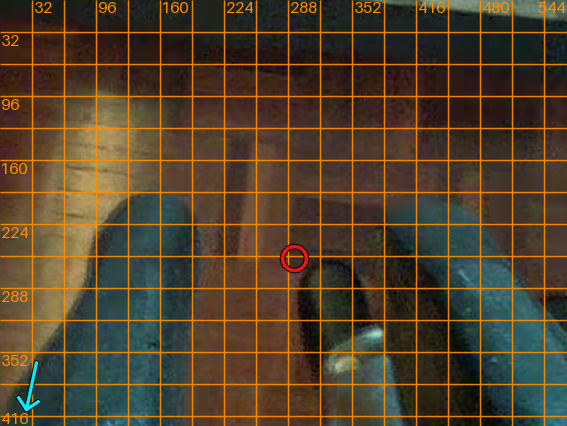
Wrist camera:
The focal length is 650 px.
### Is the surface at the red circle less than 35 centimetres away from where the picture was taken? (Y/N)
N

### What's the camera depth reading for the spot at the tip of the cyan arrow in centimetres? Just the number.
5.9

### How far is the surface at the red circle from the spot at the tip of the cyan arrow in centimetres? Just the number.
62.5

